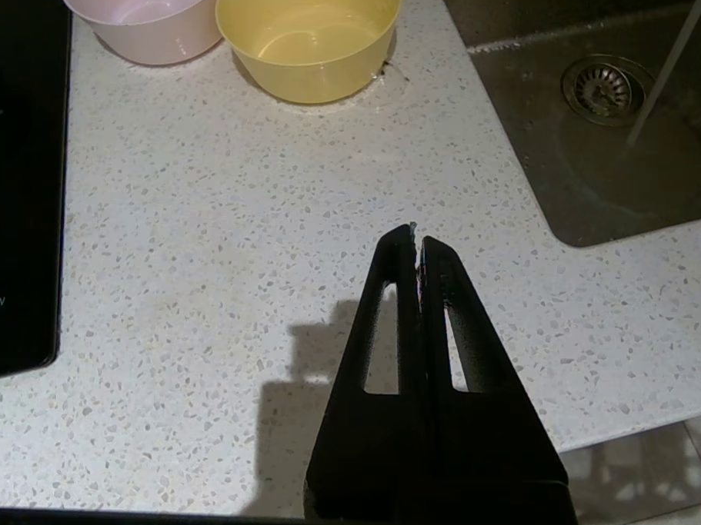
In this image, which is closer: the spot at pixel (645, 61) or the spot at pixel (318, 329)?
spot at pixel (318, 329)
In this image, which is closer: the spot at pixel (456, 91) or the spot at pixel (694, 443)?
spot at pixel (456, 91)
the depth at the spot at pixel (64, 270) (mm)?
313
What's the range from the camera to the spot at pixel (129, 238) (mm)?
318
What depth would a depth sensor at the camera report for the spot at pixel (459, 73) (mm)?
360
